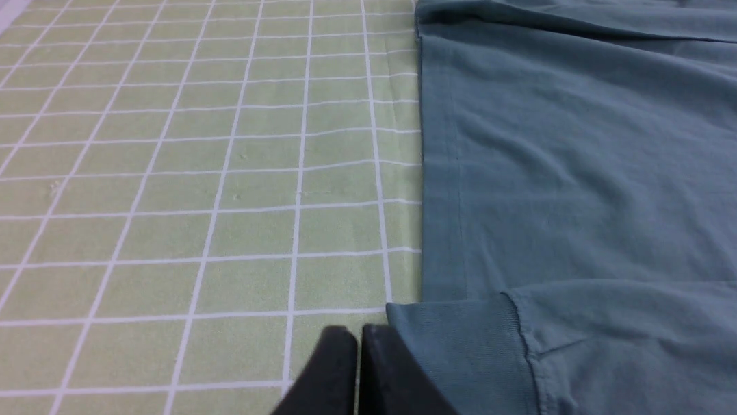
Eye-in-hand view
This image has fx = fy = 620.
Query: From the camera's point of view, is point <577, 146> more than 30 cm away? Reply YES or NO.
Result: YES
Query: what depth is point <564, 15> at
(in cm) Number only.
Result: 52.2
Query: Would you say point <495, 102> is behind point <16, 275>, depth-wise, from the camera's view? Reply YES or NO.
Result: YES
